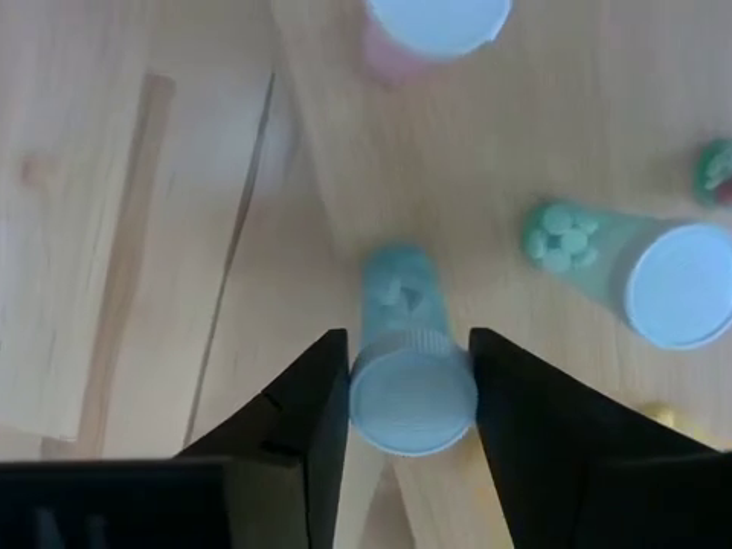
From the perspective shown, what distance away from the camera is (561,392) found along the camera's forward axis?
0.248 ft

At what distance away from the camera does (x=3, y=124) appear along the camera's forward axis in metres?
0.177

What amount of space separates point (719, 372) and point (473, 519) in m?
0.101

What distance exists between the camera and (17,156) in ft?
0.589

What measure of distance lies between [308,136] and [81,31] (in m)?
0.098

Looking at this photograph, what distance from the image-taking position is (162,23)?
0.565ft

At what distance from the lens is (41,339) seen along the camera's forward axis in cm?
19.6

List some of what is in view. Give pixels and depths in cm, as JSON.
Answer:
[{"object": "pale blue-green medicine bottle", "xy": [410, 383], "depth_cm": 9.6}, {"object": "green bottle", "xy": [651, 266], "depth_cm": 9.4}]

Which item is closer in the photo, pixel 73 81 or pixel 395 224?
pixel 395 224

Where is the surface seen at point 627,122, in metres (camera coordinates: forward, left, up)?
(0.147, -0.079, 0.046)

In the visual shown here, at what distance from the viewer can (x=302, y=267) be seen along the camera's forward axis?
196mm

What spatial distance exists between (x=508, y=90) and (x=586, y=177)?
3.6 cm

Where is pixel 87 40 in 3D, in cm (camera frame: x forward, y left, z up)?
(17.2, 9.8, 8.2)

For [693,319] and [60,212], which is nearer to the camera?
[693,319]

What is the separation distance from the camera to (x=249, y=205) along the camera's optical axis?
0.621ft

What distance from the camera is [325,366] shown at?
0.085 m

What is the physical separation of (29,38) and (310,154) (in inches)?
4.49

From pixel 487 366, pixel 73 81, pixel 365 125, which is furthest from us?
pixel 73 81
